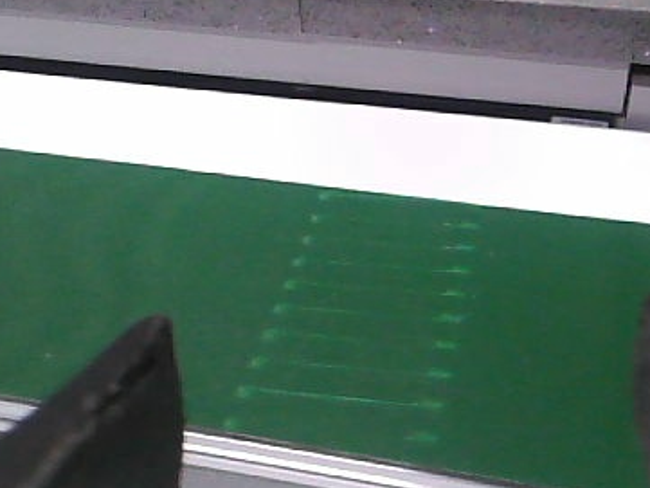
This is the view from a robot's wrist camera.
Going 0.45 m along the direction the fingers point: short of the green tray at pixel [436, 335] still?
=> no
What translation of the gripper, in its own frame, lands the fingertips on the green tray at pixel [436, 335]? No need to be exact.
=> It's 1 cm right, 14 cm down and 22 cm forward.
